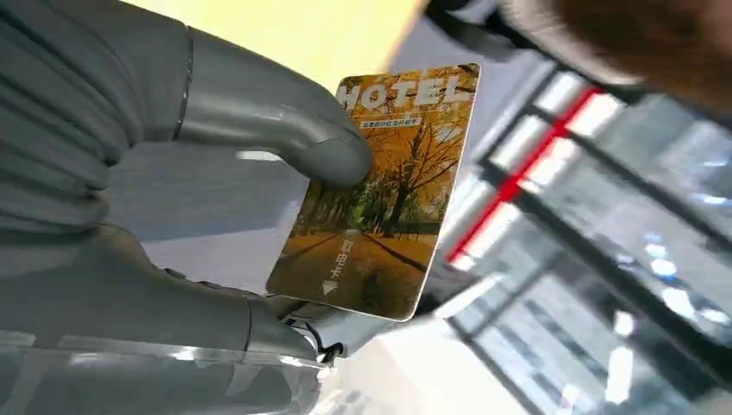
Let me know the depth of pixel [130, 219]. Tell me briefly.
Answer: The camera is separated from pixel [130, 219] by 1.48 meters.
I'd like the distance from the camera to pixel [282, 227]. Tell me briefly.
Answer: Along the camera's viewing axis, pixel [282, 227] is 2.23 meters out.
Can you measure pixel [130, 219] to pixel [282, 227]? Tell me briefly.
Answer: As the crow flies, pixel [130, 219] to pixel [282, 227] is 0.87 meters.
